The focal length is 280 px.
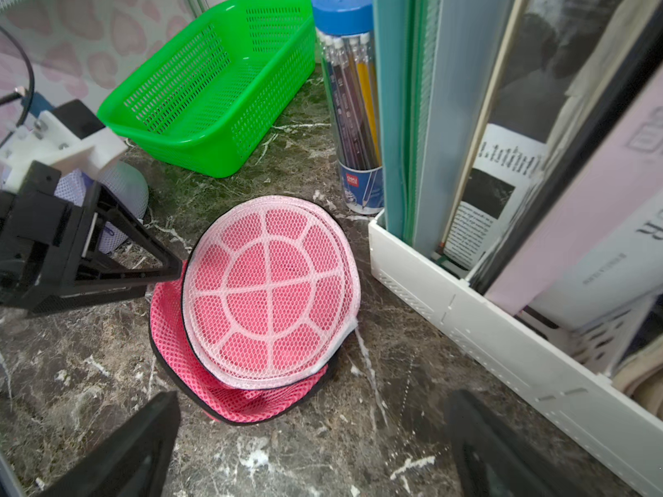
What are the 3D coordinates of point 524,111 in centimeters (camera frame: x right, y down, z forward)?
(10.6, -7.1, 16.4)

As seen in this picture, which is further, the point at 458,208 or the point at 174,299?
the point at 174,299

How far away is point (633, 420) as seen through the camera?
16.1cm

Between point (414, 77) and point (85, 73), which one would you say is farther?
point (85, 73)

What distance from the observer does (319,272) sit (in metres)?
0.27

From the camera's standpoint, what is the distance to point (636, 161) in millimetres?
93

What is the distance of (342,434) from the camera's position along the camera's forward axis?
24.2 centimetres

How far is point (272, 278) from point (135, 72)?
445mm

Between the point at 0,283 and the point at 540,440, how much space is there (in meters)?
0.38

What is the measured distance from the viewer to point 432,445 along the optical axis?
0.23m

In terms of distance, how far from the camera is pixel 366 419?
0.24 metres

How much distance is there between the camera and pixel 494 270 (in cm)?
17.6

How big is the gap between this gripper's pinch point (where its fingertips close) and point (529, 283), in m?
0.14

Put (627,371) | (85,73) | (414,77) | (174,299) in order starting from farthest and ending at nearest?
(85,73) > (174,299) > (627,371) > (414,77)

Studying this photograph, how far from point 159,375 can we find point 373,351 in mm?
232

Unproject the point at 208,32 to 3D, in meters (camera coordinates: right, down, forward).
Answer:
(-0.246, -0.400, 0.534)

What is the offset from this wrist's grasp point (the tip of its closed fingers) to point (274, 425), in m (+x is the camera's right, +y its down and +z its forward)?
(-0.046, 0.101, 0.157)

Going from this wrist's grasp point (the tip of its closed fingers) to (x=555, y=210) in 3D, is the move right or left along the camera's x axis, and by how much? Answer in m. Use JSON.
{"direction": "right", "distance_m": 0.097}

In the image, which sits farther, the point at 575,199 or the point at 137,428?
the point at 575,199

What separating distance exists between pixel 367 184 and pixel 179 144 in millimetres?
239

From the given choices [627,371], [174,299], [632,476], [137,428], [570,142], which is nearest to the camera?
[137,428]

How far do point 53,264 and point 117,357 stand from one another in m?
0.21

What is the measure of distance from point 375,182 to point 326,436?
9.22 inches

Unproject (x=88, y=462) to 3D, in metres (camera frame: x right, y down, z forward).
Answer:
(-0.056, 0.046, 0.059)

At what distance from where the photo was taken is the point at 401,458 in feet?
0.75

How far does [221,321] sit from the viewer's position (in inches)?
10.50

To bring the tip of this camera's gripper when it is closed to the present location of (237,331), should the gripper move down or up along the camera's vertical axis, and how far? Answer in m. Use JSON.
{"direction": "down", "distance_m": 0.024}
